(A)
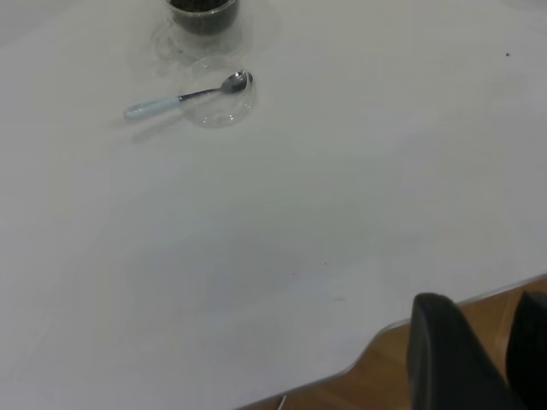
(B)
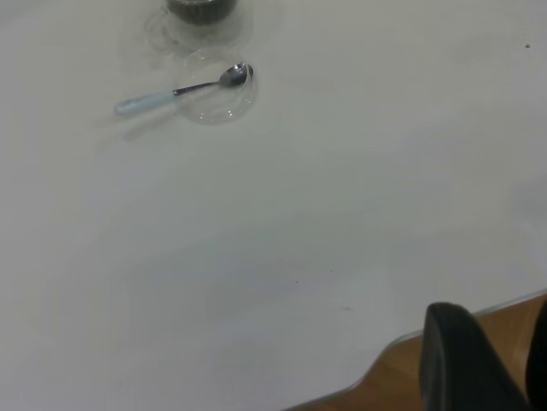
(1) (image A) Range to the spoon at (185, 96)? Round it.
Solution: 59 cm.
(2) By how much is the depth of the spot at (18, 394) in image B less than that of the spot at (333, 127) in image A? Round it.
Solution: 9 cm.
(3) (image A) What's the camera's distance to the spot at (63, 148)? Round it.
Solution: 57 cm.
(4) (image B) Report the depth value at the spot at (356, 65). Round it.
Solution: 59 cm.
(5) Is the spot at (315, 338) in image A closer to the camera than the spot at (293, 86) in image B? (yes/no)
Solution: Yes.
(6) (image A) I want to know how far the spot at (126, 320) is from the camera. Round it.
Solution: 49 cm.
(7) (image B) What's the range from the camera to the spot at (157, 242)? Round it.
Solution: 52 cm.
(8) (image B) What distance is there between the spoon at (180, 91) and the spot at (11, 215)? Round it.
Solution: 20 cm.
